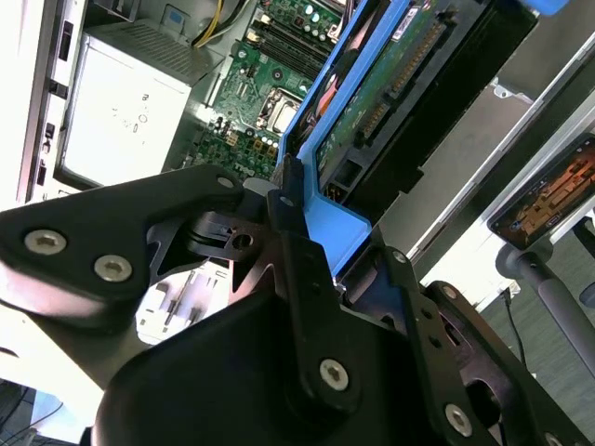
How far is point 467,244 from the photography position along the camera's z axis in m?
0.540

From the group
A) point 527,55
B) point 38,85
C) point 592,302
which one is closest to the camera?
point 38,85

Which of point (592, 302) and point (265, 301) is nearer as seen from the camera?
point (265, 301)

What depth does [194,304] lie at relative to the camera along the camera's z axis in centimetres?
59.8

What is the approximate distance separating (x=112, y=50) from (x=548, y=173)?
505mm

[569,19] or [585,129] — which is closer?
[569,19]

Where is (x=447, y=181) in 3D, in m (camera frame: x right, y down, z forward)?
(0.144, -0.037, 0.349)

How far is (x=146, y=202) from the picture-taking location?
0.086 metres

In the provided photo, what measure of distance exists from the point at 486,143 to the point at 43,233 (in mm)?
333

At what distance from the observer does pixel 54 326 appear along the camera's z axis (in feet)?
0.207

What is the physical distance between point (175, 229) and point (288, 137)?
143mm

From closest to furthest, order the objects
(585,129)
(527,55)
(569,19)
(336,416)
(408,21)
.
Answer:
(336,416) < (408,21) < (569,19) < (527,55) < (585,129)

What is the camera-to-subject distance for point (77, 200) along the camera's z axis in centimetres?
7.6

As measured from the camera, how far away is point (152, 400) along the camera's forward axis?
0.053 metres

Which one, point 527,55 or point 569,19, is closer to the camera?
point 569,19

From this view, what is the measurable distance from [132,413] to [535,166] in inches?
21.60

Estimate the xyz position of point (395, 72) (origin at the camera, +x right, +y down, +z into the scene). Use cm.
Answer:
(3.2, -4.7, 11.7)

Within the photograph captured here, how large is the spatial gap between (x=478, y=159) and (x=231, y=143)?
0.870 ft

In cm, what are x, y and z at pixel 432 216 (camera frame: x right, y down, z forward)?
(12.5, -0.4, 33.7)

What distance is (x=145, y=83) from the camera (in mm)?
274

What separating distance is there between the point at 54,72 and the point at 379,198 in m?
0.260

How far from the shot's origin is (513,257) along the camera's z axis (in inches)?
21.25

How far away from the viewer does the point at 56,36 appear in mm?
248
